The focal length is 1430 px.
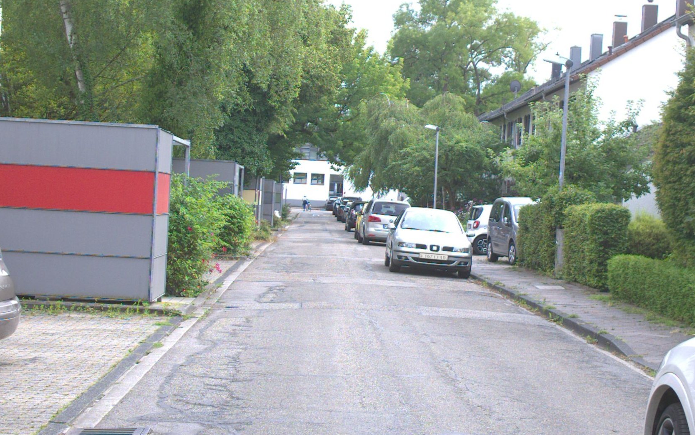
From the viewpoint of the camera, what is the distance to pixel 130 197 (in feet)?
59.2

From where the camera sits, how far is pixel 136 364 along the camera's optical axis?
12577 mm

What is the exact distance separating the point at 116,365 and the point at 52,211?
5.86 meters

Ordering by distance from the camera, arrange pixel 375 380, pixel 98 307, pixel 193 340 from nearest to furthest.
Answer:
pixel 375 380, pixel 193 340, pixel 98 307

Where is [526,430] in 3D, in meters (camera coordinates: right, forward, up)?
(1.20, 9.60, -1.42)

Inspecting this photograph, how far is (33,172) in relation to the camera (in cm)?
1807

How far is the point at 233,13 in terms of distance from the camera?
3177 centimetres

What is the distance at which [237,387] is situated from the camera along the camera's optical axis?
445 inches

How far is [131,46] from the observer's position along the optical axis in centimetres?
3588

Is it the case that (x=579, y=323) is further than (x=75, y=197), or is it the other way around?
(x=579, y=323)

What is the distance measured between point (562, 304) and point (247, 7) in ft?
42.4

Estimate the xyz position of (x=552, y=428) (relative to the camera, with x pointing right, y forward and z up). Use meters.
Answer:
(1.41, 9.86, -1.44)

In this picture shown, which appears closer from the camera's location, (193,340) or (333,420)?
(333,420)

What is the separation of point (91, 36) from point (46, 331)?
64.4 feet

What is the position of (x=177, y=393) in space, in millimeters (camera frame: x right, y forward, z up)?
(-1322, 11079, -1350)

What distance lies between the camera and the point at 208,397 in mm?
10844

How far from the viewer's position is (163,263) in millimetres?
18106

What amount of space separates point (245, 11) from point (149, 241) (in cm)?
1427

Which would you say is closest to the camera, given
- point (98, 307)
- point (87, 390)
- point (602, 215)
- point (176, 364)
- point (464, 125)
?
point (87, 390)

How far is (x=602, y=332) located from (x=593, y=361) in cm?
315

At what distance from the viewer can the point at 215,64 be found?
108 feet

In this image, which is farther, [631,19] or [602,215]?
[631,19]

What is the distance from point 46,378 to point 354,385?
248cm
